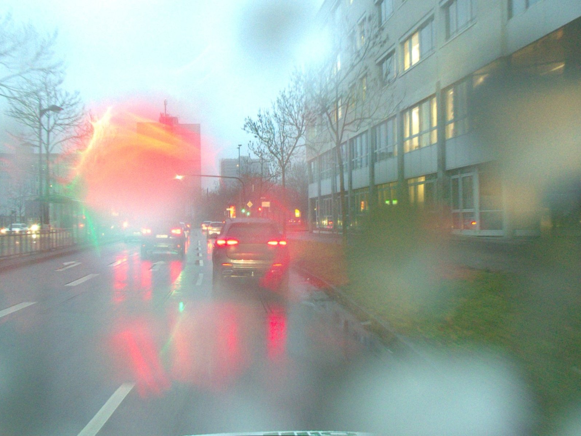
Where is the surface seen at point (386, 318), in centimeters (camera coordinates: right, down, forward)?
(142, 142, 873)

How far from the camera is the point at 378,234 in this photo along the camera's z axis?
36.2 meters

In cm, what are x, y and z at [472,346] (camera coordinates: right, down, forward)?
(197, 133, 640)

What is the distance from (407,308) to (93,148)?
37.0 meters

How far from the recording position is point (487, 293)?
945 cm

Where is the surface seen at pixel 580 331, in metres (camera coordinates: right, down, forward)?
(3.11, 1.16, 6.35)

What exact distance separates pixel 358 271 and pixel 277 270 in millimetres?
2528

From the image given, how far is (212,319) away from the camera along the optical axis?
1304 centimetres

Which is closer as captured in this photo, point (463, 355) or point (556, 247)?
point (463, 355)

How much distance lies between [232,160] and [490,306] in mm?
6944

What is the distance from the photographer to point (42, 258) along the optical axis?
2222 cm

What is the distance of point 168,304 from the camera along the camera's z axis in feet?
35.8

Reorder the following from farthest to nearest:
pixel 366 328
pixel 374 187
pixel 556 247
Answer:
pixel 374 187 > pixel 556 247 > pixel 366 328

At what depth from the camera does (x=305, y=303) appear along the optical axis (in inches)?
520

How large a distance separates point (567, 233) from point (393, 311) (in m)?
15.9

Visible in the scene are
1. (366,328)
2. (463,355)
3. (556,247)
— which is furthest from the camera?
(556,247)

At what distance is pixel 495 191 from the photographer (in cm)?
2723

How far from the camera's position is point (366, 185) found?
39309 mm

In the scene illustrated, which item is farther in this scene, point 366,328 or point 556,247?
point 556,247

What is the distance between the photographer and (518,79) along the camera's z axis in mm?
25913

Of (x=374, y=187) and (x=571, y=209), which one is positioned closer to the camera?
(x=571, y=209)

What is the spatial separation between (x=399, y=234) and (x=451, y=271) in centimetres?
2016

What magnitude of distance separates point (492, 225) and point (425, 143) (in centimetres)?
741
